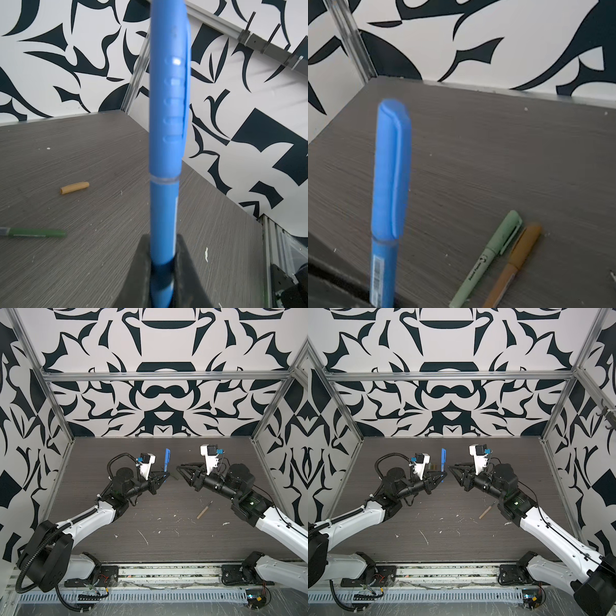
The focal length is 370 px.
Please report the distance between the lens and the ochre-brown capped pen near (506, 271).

From the viewpoint of this photo, the ochre-brown capped pen near (506, 271) is 480 mm away.

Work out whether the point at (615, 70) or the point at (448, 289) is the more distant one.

Looking at the point at (615, 70) and the point at (448, 289), the one further back is the point at (615, 70).

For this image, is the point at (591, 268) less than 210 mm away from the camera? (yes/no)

No.

